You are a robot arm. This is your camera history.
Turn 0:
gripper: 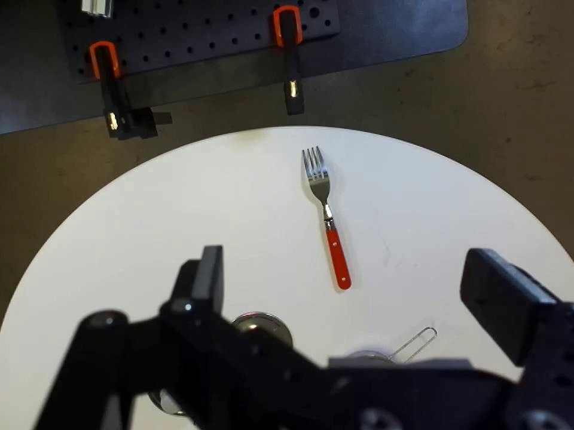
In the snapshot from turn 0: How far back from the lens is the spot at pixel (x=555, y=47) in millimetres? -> Around 1267 millimetres.
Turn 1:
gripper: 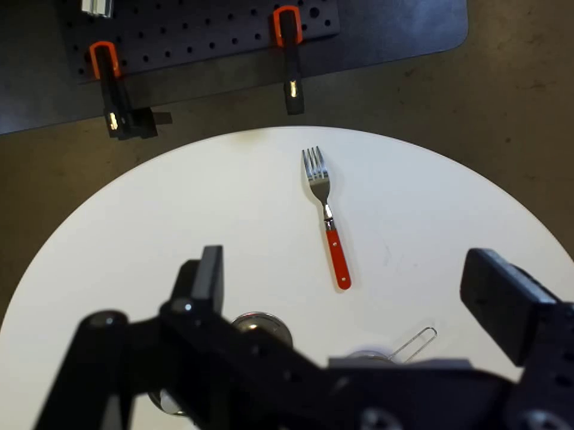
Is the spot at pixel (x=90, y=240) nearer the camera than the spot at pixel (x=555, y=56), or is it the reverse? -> The spot at pixel (x=90, y=240).
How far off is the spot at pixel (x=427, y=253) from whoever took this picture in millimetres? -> Around 596 millimetres.
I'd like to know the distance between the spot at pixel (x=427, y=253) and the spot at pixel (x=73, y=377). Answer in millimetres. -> Around 559 millimetres.
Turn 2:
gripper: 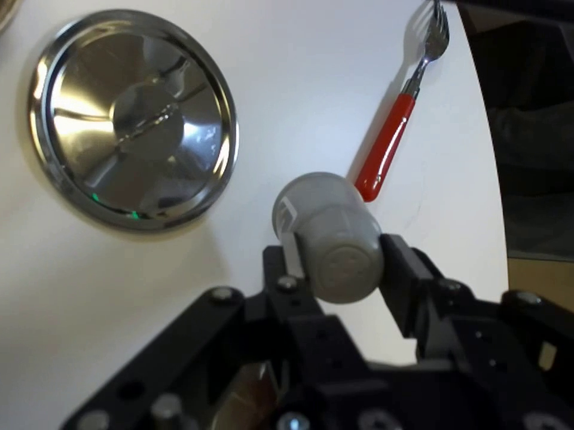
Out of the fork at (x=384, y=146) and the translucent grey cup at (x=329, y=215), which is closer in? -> The translucent grey cup.
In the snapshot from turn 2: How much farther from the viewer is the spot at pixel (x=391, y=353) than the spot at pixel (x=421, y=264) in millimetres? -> Around 153 millimetres.
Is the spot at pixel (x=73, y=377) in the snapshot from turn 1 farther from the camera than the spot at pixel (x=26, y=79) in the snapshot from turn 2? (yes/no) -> No.
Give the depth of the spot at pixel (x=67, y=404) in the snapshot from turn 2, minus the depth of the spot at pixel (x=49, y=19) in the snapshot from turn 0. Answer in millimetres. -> -323 millimetres.
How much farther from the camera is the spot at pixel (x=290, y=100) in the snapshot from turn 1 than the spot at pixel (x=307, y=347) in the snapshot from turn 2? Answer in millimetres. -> 403 millimetres.
